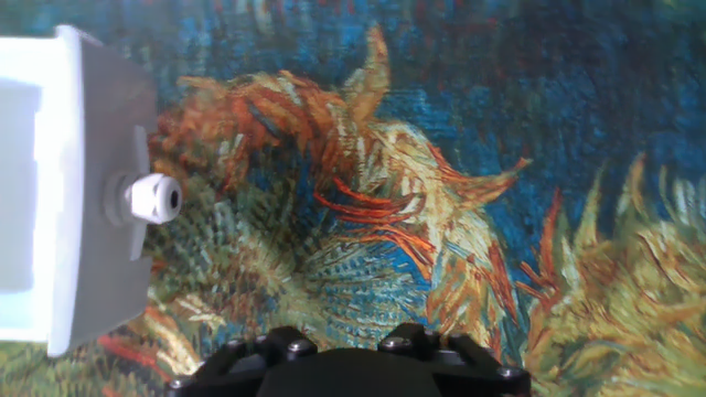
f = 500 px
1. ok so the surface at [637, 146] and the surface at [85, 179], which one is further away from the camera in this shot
the surface at [637, 146]
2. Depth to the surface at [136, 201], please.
267 mm
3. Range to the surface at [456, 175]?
420 mm
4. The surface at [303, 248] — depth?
425 mm
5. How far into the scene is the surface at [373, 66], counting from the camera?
425 mm
